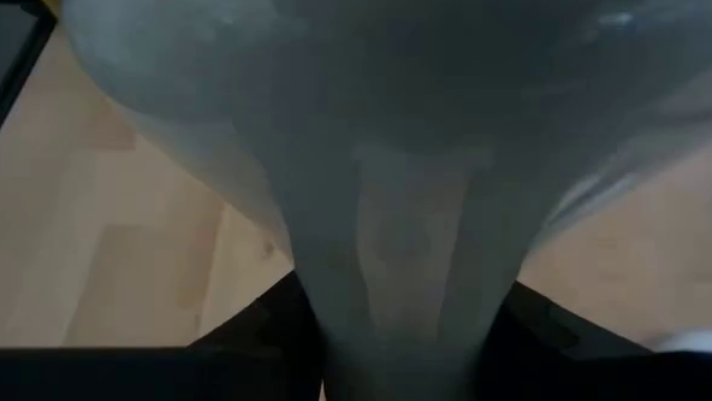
Looking through the camera, pixel (642, 276) is about 10.0 inches away.
As far as I can tell, pixel (310, 130) is 5.1 inches from the camera.
The Euclidean distance from pixel (670, 257) to pixel (310, 130) measures 10.4 inches.
